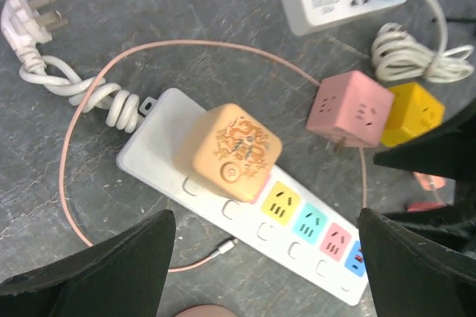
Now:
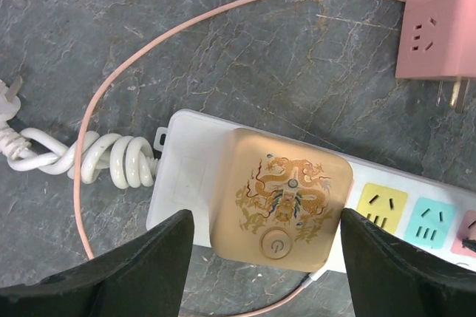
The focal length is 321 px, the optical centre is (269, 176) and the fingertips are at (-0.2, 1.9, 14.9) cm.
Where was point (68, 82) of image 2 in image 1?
[93, 40]
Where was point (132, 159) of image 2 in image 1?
[129, 108]
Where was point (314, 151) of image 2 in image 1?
[265, 126]
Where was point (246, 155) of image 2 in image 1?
[230, 112]
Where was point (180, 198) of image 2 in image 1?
[153, 146]
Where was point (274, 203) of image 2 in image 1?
[236, 146]
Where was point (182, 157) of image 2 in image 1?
[165, 118]
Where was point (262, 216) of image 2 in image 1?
[227, 151]
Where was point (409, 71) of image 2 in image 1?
[315, 123]
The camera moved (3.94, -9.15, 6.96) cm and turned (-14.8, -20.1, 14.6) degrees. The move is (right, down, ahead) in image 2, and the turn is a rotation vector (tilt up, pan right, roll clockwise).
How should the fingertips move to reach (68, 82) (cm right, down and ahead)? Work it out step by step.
Match in image 1: (93, 40)
Lens distortion: small
Corrected for the turn = (93, 40) rotated by (14.8, 20.1, -14.6) degrees = (170, -5)
Parallax in x = 170 − 68 = 102 px
Pixels from centre = 170 − 269 = -99 px
Depth = (focal length × move right − pixels from centre × move ahead) / parallax = (321 × 3.94 − (-99) × 6.96) / 102 = (1264.74 − (-689.04)) / 102 = 1953.78 / 102 = 19.2 cm
Right of the camera ≈ -12.2 cm
Down from the camera ≈ -5.7 cm
From the fingertips = (right, down, depth) − fingertips = (-12.2, -5.7, 19.2) − (-0.2, 1.9, 14.9) = (-12.0, -7.6, 4.3) cm
Between the fingers? no
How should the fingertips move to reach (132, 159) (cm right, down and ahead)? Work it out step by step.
Match in image 1: (129, 108)
Lens distortion: small
Corrected for the turn = (129, 108) rotated by (14.8, 20.1, -14.6) degrees = (221, 50)
Parallax in y = 50 − 159 = -109 px
Pixels from centre = 50 − 176 = -126 px
Depth = (focal length × move down − pixels from centre × move ahead) / parallax = (321 × (-9.15) − (-126) × 6.96) / (-109) = (-2937.15 − (-876.96)) / (-109) = -2060.19 / (-109) = 18.9 cm
Right of the camera = (x − centre x) × depth / focal length = (132 − 269) × 18.9 / 321 = -8.1 cm
Down from the camera = (y − centre y) × depth / focal length = (159 − 176) × 18.9 / 321 = -1.0 cm
From the fingertips = (right, down, depth) − fingertips = (-8.1, -1.0, 18.9) − (-0.2, 1.9, 14.9) = (-7.9, -2.9, 4.0) cm
Between the fingers? no
